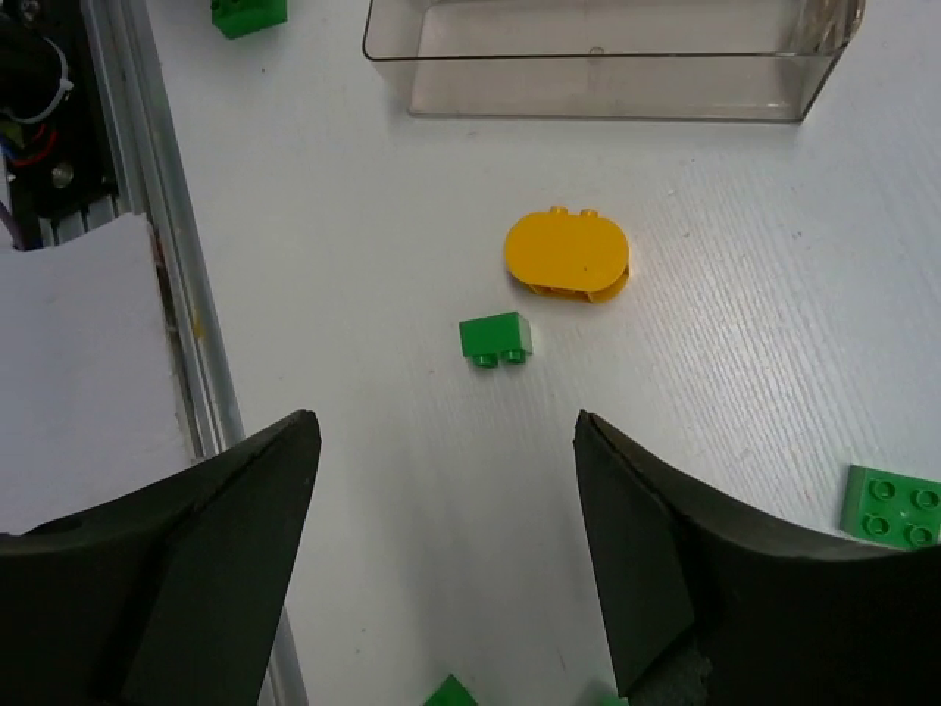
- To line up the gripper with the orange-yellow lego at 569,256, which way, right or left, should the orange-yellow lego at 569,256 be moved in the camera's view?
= left
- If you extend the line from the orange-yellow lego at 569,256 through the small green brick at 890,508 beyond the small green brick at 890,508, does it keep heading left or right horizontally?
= right
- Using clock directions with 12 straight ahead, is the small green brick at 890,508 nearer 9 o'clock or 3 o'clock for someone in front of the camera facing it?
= 9 o'clock
